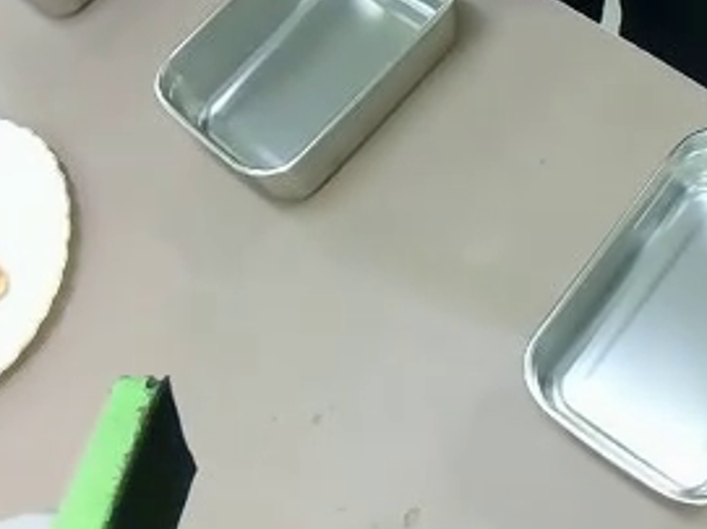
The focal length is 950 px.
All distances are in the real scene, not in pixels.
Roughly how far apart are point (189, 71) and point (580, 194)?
0.26 meters

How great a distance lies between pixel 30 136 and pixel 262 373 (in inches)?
9.94

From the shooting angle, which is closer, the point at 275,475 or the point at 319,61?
the point at 275,475

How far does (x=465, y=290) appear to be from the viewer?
0.54 metres

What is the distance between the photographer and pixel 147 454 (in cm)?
12.5

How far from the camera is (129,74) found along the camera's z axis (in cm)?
66.1

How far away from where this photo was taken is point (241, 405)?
548mm

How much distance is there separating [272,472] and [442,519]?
3.96 inches

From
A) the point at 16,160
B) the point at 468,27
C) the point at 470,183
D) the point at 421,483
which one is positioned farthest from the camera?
the point at 16,160

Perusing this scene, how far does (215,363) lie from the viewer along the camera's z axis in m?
0.56

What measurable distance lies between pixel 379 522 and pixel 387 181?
0.21 metres

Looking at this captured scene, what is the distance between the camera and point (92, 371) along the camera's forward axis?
22.91 inches

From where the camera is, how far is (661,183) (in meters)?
0.48

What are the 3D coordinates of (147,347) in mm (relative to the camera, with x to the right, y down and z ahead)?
(-128, 53, 577)

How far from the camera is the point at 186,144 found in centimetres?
62.6

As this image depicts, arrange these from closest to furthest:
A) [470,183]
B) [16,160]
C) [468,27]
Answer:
[470,183] < [468,27] < [16,160]

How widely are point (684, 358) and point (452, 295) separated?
137mm

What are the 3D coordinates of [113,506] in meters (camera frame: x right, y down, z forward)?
(-0.029, 0.030, 0.111)

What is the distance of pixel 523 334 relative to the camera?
521mm

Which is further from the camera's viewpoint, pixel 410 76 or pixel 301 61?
pixel 301 61

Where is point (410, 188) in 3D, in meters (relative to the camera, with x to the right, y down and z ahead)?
(0.035, -0.046, 0.572)

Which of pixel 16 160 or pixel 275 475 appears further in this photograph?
pixel 16 160

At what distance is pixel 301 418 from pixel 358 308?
0.237 feet
